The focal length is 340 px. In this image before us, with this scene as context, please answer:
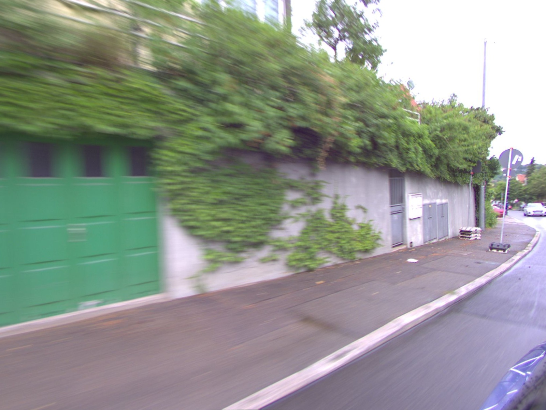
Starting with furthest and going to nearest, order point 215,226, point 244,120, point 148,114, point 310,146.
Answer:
point 310,146
point 215,226
point 244,120
point 148,114

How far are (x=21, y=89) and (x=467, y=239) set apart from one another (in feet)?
44.4

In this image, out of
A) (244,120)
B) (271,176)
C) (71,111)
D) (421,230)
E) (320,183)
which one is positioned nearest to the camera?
(71,111)

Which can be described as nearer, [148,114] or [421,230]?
[148,114]

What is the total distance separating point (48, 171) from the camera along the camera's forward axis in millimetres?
3869

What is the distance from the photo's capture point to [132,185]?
455 centimetres

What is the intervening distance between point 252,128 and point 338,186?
10.8 feet

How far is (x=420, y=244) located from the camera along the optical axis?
35.7 ft

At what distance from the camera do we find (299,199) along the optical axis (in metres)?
6.52

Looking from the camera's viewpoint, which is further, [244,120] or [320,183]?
[320,183]

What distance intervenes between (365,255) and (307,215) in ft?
8.03

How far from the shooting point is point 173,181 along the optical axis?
15.2 feet

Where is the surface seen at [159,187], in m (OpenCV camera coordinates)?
(-1.58, -0.24, 4.63)

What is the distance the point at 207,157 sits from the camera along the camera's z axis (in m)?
4.81

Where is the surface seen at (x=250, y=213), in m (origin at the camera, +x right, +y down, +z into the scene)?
(-0.37, 0.13, 5.52)

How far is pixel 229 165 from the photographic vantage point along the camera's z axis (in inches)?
212

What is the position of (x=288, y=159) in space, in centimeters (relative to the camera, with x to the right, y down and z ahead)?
(27, -81, 632)

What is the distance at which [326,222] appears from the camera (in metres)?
7.08

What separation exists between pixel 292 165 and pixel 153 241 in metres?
2.96

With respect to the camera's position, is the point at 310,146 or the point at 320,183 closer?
the point at 310,146

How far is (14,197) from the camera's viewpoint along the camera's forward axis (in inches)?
144

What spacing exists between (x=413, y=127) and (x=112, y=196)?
8093mm

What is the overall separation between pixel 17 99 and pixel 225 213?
9.57 ft
